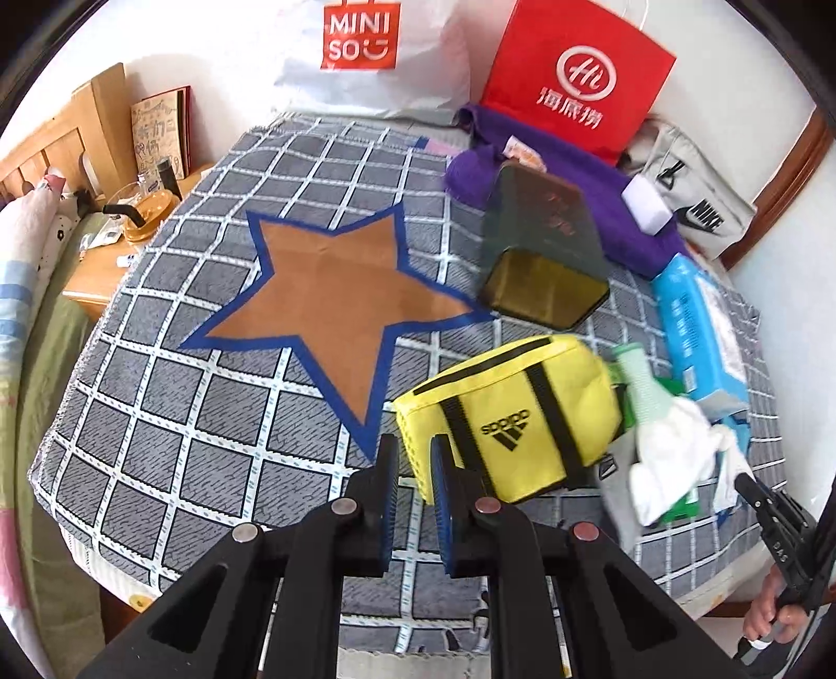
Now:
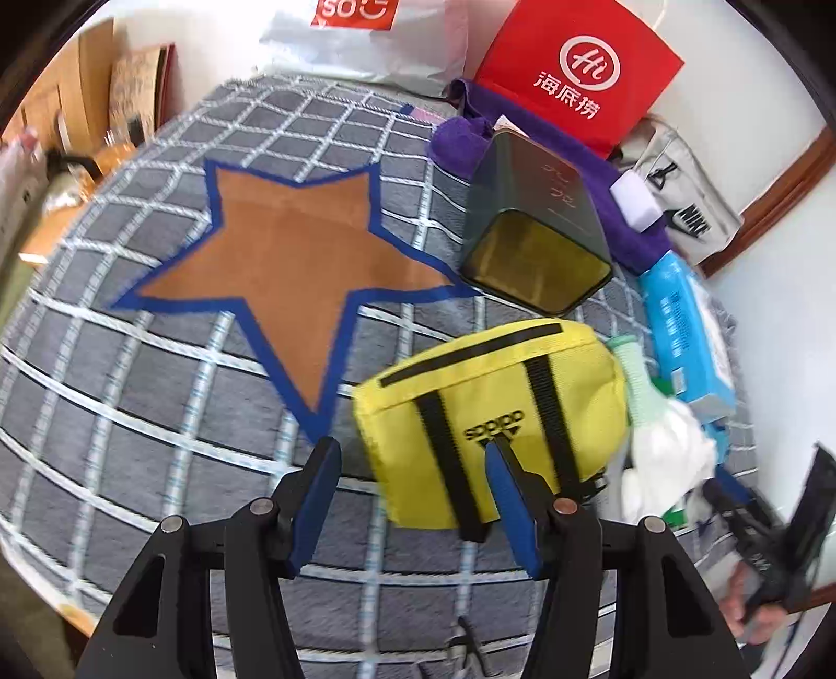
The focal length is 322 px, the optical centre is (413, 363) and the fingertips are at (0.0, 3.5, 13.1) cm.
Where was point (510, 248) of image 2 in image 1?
[521, 276]
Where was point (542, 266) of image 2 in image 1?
[550, 289]
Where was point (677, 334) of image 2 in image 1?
[688, 334]
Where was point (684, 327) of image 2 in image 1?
[693, 327]
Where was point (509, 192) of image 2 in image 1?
[512, 230]
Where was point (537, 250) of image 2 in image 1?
[545, 275]
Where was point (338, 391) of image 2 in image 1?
[383, 408]
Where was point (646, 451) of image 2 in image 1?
[651, 446]
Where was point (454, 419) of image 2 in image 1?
[472, 418]
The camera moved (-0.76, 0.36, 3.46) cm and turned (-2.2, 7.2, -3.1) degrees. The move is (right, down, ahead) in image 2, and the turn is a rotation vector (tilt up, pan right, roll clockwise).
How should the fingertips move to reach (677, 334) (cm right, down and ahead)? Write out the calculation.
Match in image 1: (688, 334)
Lens distortion: too large to triangulate
Estimated depth ≈ 22.0 cm
Right of the camera ≈ 24.3 cm
Down from the camera ≈ -2.7 cm
Offset = (right, down, depth) − fingertips = (24.3, -2.7, 22.0) − (0.0, 3.5, 13.1) = (24.3, -6.2, 8.9) cm
Between the fingers? no
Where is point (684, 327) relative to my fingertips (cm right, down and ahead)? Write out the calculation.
Match in image 1: (693, 327)
Lens distortion: too large to triangulate
Estimated depth ≈ 21.3 cm
Right of the camera ≈ 24.6 cm
Down from the camera ≈ -3.2 cm
Offset = (right, down, depth) − fingertips = (24.6, -3.2, 21.3) − (0.0, 3.5, 13.1) = (24.6, -6.7, 8.2) cm
Between the fingers? no
